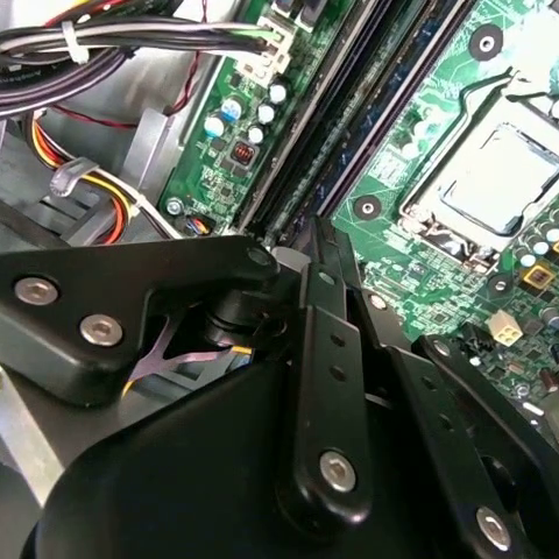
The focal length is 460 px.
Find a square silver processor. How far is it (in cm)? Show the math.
Pixel: (507, 160)
Opposite edges: (426, 240), (541, 112)
Size in the image = √((541 − 426)² + (240 − 112)²) = 172 px
Actual size ≈ 6.6 cm
Distance from the camera = focal length × actual size ÷ size in the image = 460 × 6.6 ÷ 172 = 17.7 cm
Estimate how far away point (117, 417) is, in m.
0.074
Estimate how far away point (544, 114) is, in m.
0.172
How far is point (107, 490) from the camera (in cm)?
5.5
